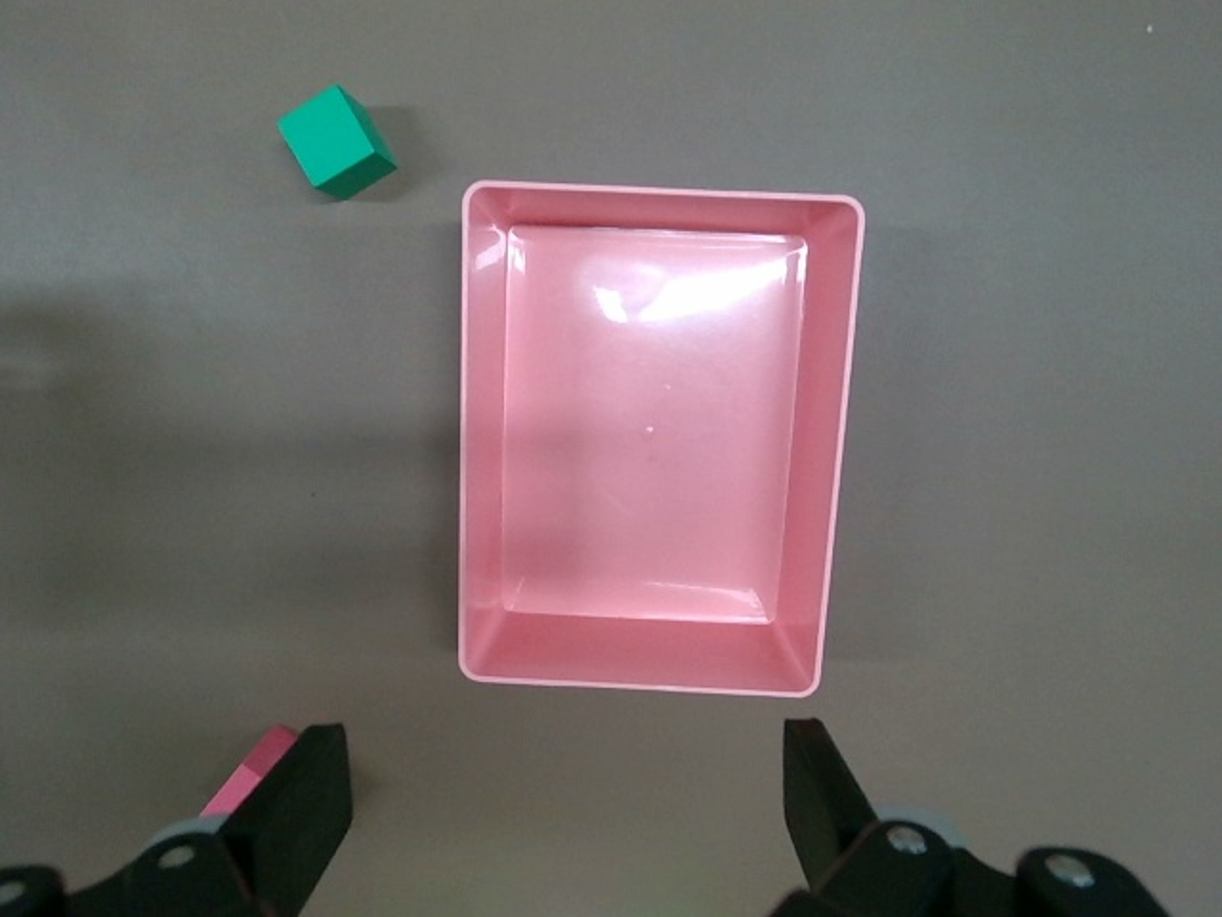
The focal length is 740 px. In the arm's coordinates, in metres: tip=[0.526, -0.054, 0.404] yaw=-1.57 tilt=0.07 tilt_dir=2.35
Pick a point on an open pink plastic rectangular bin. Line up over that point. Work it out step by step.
Open pink plastic rectangular bin: pixel (831, 440)
Where the gripper would land: (622, 452)
Gap right in the picture ≈ 0.138 m
Gap up in the picture ≈ 0.021 m
Picture right, in the arm's axes = (cos(yaw), sin(yaw)) = (cos(-1.57), sin(-1.57)) = (0.001, -1.000)
Picture up, in the arm's axes = (-sin(yaw), cos(yaw)) = (1.000, 0.001)
Move = gap right · picture right + gap up · picture up = 0.138 · (0.001, -1.000) + 0.021 · (1.000, 0.001) = (0.021, -0.138) m
Goal = tip + move = (0.526, -0.054) + (0.021, -0.138) = (0.547, -0.192) m
Length of the move = √(0.021² + (-0.138)²) = 0.140 m
Lined up to begin with (within 0.02 m)? 0.140 ≥ 0.02, so no
